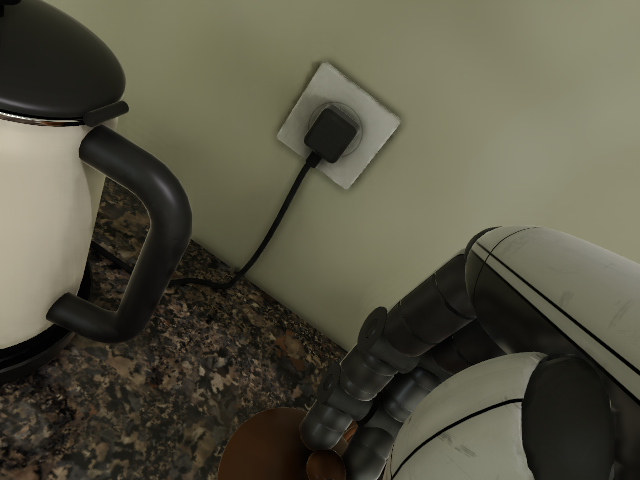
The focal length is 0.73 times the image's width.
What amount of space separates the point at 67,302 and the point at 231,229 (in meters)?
0.211

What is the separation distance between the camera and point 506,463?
0.301 feet

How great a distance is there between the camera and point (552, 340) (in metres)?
0.104

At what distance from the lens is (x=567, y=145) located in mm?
387

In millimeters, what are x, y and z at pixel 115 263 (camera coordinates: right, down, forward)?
(-196, 22, 454)

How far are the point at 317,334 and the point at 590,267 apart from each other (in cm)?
45.4

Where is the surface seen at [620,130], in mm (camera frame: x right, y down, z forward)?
(235, -86, 371)

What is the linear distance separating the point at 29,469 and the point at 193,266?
0.241m

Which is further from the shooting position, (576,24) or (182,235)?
(576,24)

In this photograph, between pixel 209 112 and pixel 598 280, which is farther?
pixel 209 112

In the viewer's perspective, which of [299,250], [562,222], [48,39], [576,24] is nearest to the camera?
[48,39]

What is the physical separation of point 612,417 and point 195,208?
0.479 m

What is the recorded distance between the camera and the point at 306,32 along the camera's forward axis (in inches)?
15.76

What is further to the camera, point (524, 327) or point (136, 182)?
point (136, 182)

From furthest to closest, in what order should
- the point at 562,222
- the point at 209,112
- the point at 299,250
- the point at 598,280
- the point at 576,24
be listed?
the point at 299,250 > the point at 209,112 > the point at 562,222 > the point at 576,24 > the point at 598,280

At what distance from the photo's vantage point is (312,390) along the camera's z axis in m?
0.487

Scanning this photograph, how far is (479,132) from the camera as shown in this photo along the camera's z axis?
15.77 inches

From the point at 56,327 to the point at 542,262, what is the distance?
366 mm

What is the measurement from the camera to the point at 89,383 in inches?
14.54

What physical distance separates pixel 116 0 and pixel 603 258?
1.523 feet

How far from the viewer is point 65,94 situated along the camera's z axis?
23.6 centimetres

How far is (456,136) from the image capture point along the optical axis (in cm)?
40.7

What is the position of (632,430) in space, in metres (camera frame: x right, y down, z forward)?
(0.052, 0.031, 0.078)
